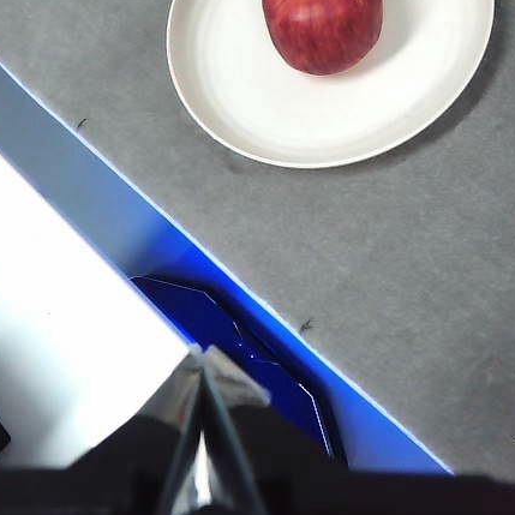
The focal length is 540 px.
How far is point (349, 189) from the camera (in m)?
0.343
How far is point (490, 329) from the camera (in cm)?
30.6
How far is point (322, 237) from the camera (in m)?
0.341
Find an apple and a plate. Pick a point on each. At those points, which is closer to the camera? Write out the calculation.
Apple: at (323, 18), depth ≈ 30.2 cm
Plate: at (267, 93), depth ≈ 36.9 cm
Depths: 30.2 < 36.9
Closer: apple
